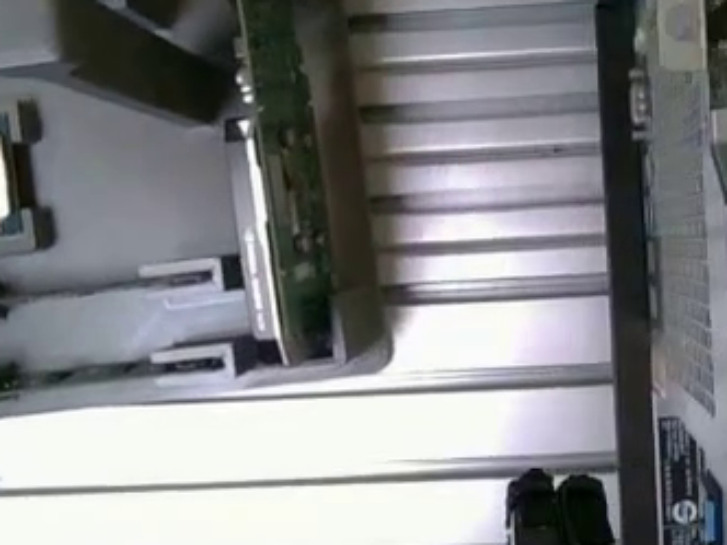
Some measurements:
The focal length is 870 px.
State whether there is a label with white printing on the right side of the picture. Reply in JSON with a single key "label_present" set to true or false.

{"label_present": true}

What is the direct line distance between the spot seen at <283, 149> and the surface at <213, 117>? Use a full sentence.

The spot seen at <283, 149> and the surface at <213, 117> sit about 7.2 centimetres from each other.

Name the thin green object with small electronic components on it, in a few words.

A circuit board

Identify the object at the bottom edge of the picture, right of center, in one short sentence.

It is a black object with two rounded parts side by side, probably a gripper's fingertips.

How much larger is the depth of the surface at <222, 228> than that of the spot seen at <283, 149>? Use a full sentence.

With the spot seen at <283, 149> set to zero depth, the surface at <222, 228> sits at 5.8 centimetres.

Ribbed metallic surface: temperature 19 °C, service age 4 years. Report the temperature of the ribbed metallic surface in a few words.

19 °C

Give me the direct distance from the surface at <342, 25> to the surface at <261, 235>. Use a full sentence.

The Euclidean distance from the surface at <342, 25> to the surface at <261, 235> measures 12.1 centimetres.

